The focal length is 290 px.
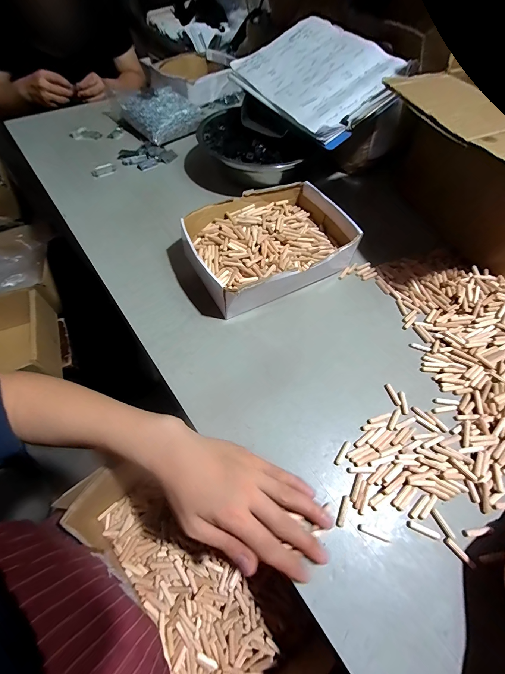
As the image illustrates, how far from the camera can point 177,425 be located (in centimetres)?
30.0

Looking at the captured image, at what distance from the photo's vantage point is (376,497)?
301 mm

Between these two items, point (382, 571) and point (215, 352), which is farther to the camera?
point (215, 352)

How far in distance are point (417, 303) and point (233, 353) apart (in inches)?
11.49

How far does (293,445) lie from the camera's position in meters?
0.33

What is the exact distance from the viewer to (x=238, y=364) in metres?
0.38

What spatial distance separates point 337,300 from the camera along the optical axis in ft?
1.45

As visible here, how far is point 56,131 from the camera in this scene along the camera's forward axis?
0.66 meters

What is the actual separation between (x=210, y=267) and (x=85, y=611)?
0.39 m

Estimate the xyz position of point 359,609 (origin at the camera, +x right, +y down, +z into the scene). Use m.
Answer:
(0.096, 0.244, 0.258)

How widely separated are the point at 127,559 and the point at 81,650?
213mm

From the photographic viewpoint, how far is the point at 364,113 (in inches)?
19.15

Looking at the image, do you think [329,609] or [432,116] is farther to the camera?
[432,116]

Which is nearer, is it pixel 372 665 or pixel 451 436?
pixel 372 665

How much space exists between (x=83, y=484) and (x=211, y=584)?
19.3 centimetres

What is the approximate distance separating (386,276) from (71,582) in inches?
20.14

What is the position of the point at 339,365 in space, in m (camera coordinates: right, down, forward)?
(0.116, 0.038, 0.385)

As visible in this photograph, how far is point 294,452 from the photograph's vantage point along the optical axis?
0.33 metres

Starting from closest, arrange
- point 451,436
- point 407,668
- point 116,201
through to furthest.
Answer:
point 407,668
point 451,436
point 116,201

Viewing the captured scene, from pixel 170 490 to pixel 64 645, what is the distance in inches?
4.34

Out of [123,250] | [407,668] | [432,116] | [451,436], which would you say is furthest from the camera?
[123,250]

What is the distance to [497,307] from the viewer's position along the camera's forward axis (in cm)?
40.5

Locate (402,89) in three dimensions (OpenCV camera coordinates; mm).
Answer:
(210, -347, 404)
